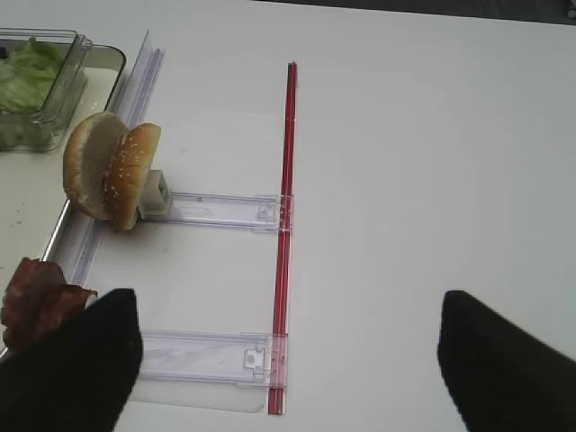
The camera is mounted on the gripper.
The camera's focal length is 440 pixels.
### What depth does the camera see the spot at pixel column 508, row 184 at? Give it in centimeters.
45.0

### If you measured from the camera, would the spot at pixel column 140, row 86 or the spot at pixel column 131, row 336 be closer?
spot at pixel column 131, row 336

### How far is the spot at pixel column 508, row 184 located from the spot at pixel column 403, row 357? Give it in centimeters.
22.2

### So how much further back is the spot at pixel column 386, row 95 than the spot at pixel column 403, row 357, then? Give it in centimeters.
18.1

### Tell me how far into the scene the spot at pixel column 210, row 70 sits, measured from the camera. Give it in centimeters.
52.6

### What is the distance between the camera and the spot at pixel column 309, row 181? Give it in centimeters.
43.6

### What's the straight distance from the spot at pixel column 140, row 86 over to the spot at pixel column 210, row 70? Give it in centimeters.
8.2

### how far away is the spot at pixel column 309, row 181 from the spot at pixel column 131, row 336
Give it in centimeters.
33.3

